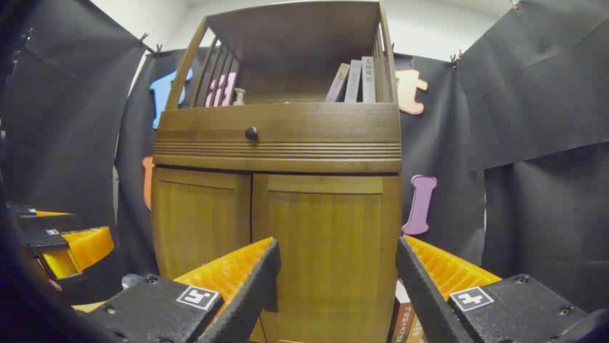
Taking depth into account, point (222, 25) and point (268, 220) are 90cm apart.
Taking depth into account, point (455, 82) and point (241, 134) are 113cm apart.
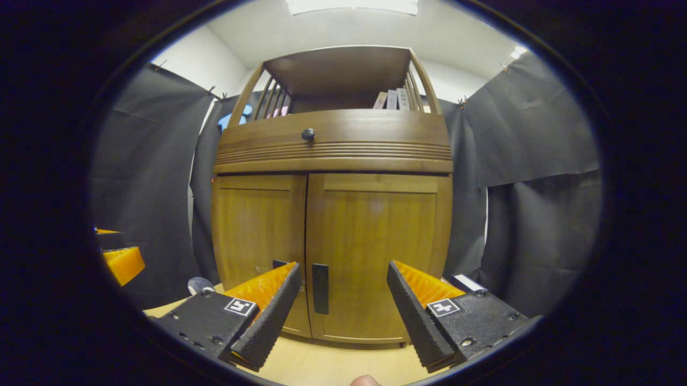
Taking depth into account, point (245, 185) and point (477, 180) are 101cm apart.
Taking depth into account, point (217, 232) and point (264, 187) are 21cm apart.
